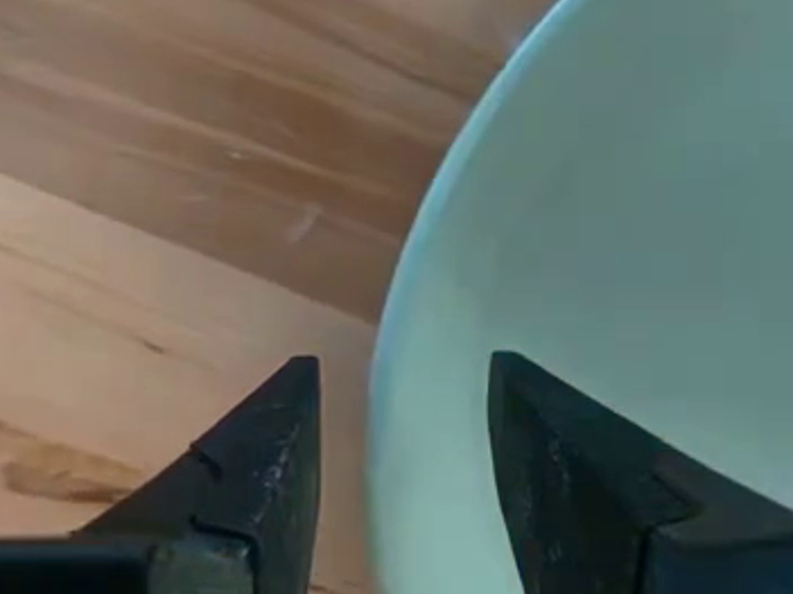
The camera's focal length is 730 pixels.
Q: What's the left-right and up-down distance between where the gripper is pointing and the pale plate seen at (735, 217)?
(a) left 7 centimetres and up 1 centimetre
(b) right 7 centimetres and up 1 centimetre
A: b
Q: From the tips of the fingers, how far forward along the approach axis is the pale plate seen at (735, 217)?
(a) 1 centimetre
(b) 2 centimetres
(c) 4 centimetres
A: c
